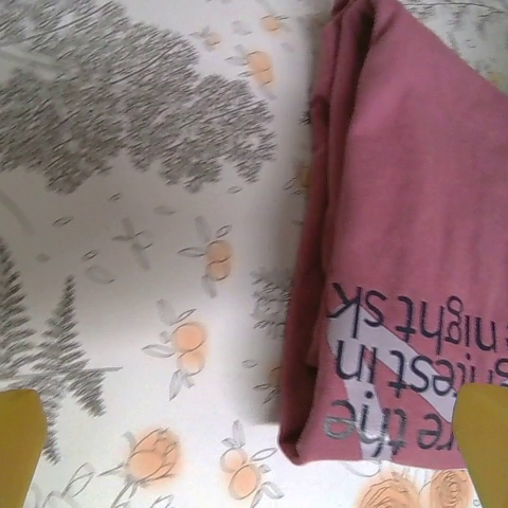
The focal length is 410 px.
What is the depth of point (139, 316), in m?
0.155
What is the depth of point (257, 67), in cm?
19.7
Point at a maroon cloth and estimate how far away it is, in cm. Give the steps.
Location: (435, 280)
Edge pixels: (425, 465), (441, 43)
Size in pixels = √((441 − 425)² + (465 − 43)²) = 422 px
Actual size ≈ 18.9 cm
Depth = focal length × actual size / size in pixels = 410 × 18.9 / 422 = 18.4 cm
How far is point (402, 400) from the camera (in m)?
0.153
